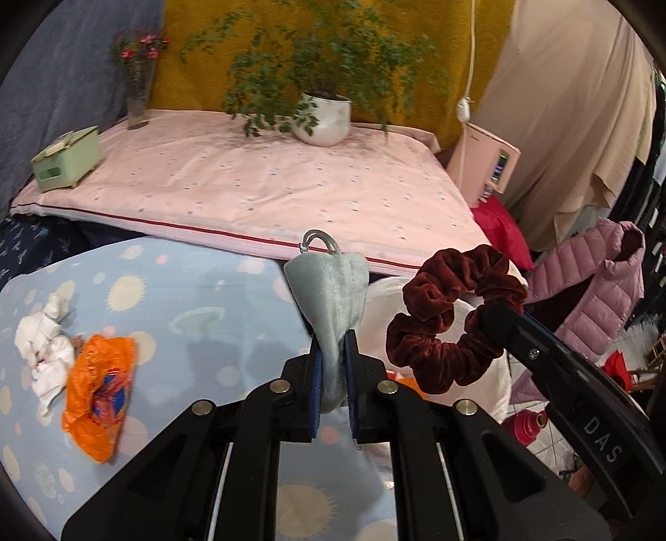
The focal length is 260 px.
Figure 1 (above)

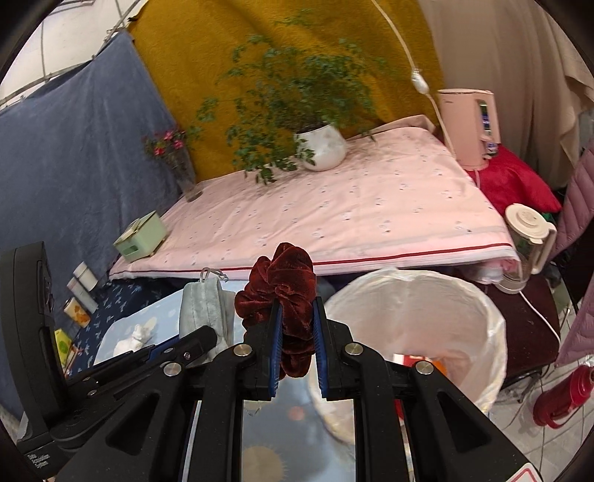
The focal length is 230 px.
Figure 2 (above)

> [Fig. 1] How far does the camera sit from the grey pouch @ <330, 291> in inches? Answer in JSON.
{"estimate_in": 4.4}
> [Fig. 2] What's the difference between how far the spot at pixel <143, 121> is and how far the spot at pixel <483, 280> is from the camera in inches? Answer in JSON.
{"estimate_in": 22.2}
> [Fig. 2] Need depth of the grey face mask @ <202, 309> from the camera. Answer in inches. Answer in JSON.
{"estimate_in": 6.5}
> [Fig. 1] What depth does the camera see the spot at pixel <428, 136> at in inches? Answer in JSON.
{"estimate_in": 30.5}
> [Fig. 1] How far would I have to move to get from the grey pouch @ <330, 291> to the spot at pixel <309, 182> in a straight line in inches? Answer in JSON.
{"estimate_in": 16.0}
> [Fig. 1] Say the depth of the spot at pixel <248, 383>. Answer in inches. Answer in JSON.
{"estimate_in": 9.2}
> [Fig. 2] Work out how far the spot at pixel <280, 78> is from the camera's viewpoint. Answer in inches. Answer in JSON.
{"estimate_in": 20.6}
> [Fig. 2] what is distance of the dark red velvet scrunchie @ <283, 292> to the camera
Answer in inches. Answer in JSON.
{"estimate_in": 4.9}
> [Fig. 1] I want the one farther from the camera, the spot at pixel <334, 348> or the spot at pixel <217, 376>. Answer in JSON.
{"estimate": "spot at pixel <217, 376>"}
